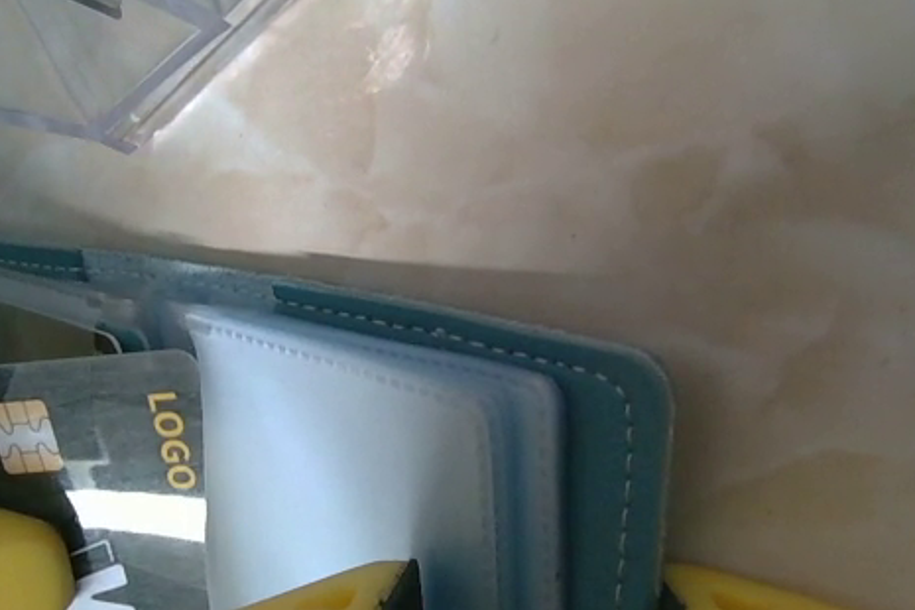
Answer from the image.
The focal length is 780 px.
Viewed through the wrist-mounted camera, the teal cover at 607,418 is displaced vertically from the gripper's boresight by 0.025 m up.
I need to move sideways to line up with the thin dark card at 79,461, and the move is 0.068 m to the left.
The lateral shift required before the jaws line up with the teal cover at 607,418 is 0.008 m to the right.
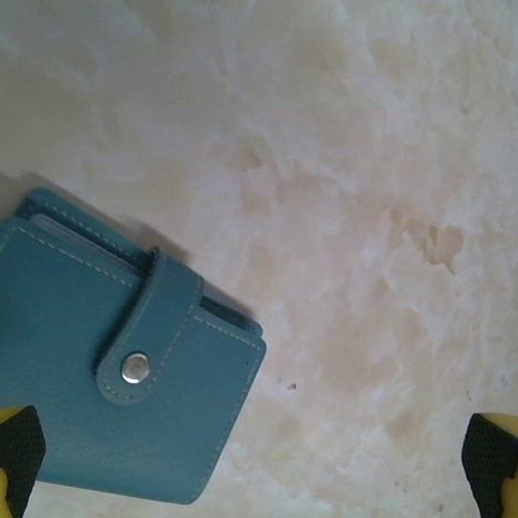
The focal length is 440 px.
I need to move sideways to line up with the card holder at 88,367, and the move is 0.051 m to the left.
